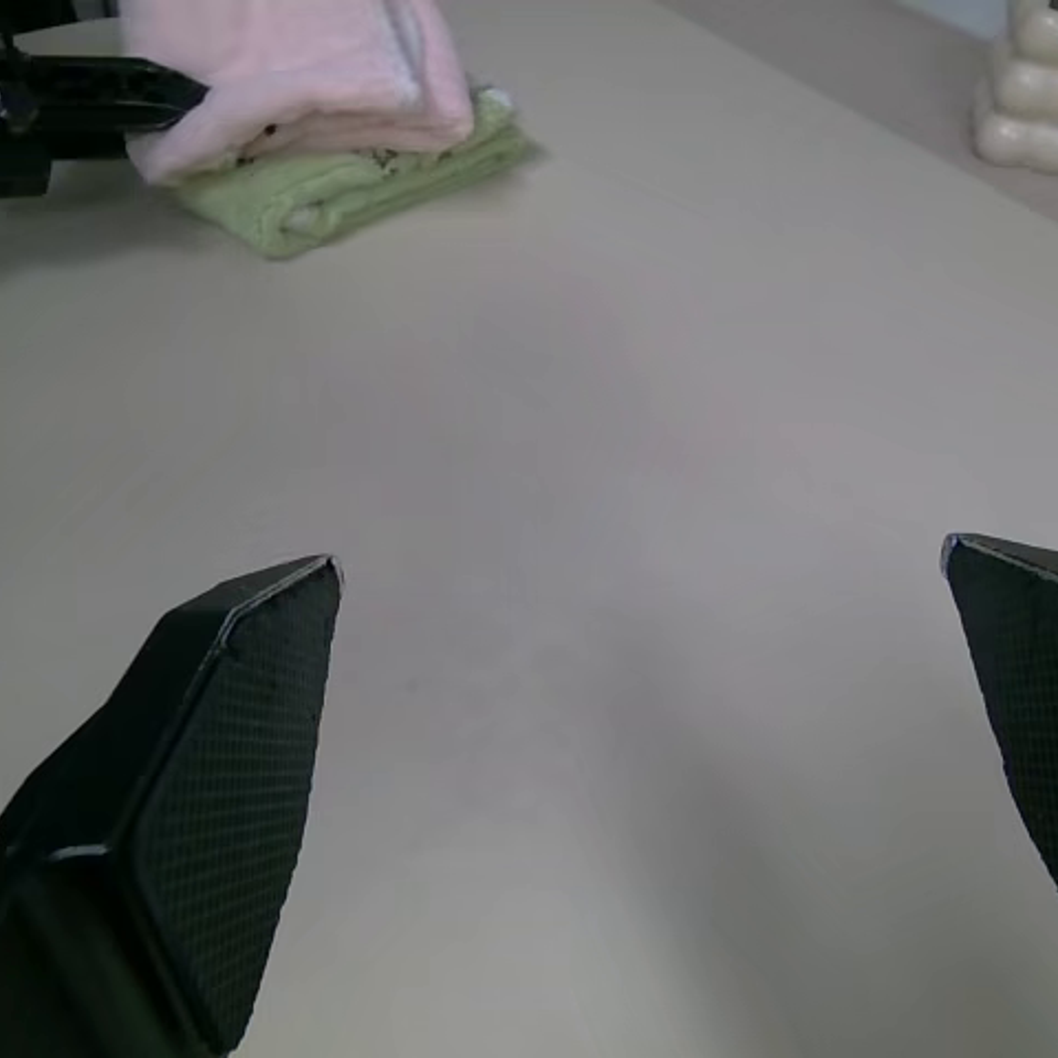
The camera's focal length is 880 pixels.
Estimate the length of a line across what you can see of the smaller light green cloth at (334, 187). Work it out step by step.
True size: about 15.9 cm
Opposite edges: (218, 224), (519, 131)
Apparent size = sqrt((519 - 218)^2 + (224 - 131)^2) = 315 px
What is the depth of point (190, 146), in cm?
37.8
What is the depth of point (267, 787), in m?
0.08
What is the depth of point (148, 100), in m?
0.37
